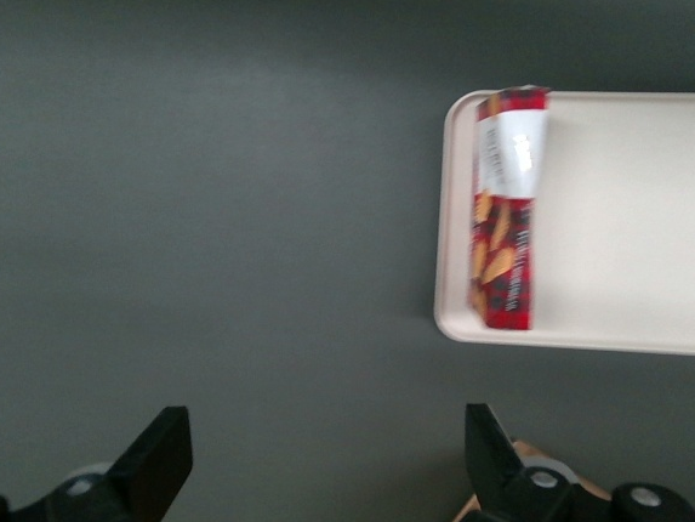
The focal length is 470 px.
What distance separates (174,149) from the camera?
0.537 meters

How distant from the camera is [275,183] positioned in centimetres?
52.9

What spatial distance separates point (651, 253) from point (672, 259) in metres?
0.022

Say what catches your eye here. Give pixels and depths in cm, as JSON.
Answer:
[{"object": "tray", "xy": [648, 230], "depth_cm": 48.4}]

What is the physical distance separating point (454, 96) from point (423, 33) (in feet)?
0.235

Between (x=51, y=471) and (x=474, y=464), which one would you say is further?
(x=51, y=471)

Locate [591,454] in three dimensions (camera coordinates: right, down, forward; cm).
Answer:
(28.1, 22.3, 53.2)

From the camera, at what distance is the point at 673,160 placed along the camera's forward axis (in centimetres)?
47.0

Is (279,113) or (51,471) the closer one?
(279,113)

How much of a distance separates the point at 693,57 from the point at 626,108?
7.5cm

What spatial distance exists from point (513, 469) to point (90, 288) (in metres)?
0.586

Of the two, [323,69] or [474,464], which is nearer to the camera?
[474,464]

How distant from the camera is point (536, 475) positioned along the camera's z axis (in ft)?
0.341

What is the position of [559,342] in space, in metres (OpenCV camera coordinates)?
(0.236, 0.091, 0.515)

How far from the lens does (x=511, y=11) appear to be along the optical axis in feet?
1.538

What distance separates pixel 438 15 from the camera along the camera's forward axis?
0.478m

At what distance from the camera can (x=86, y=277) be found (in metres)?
0.577

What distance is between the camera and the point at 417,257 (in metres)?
0.522
